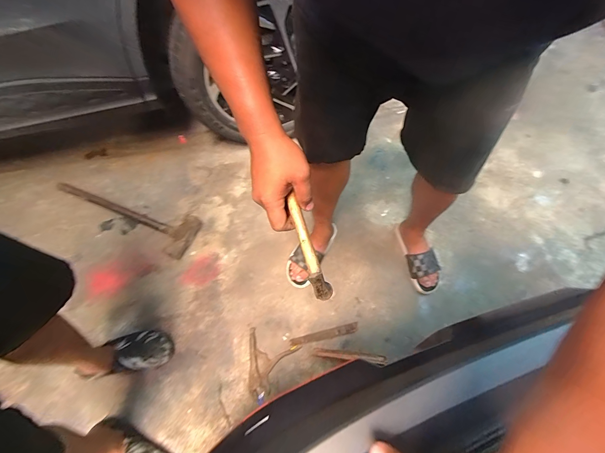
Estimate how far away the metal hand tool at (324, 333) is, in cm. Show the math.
Opposite edges: (290, 343), (357, 326)
Real size parallel to the image plane ≈ 24.0 cm
Size in the image = √((357 - 290)² + (343 - 326)²) = 69 px
Focal length ≈ 290 px
Distance = focal length × real size / size in the image = 290 × 24.0 / 69 = 100.9 cm
